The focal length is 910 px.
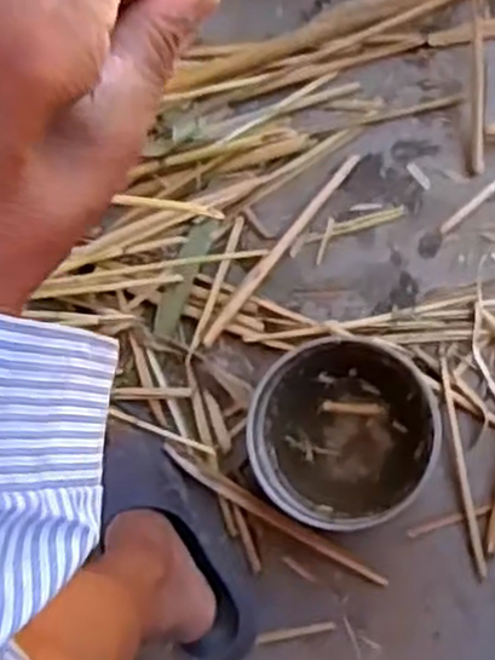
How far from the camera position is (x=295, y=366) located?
805 millimetres

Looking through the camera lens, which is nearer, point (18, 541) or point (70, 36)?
point (70, 36)

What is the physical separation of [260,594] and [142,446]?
0.574 ft

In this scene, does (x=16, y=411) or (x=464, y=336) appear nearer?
(x=16, y=411)

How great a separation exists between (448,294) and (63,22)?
2.005ft

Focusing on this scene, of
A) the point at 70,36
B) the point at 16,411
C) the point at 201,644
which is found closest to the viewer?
the point at 70,36

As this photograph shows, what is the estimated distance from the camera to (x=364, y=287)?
0.838 meters

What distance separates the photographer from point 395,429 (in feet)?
2.635

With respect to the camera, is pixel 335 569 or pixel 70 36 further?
pixel 335 569

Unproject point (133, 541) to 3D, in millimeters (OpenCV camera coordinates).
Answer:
(-90, 170, 723)

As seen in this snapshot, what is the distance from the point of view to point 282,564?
823mm

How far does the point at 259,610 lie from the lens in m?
0.822

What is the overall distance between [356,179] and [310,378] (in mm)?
189

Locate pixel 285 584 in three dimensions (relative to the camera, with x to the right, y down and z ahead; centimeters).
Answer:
(3.4, 23.6, 82.3)

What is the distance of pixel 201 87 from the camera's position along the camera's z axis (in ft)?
2.864

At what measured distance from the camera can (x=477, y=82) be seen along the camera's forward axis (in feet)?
2.619

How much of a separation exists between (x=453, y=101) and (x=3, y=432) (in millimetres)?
640

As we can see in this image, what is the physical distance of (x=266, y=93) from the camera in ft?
2.782

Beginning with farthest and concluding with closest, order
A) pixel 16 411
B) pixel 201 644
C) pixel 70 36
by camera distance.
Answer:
pixel 201 644
pixel 16 411
pixel 70 36

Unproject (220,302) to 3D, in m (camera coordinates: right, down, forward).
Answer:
(-0.023, -0.024, 0.839)

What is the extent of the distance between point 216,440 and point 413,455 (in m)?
0.184

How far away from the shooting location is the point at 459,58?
825mm

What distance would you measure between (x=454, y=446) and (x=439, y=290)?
14.3 cm
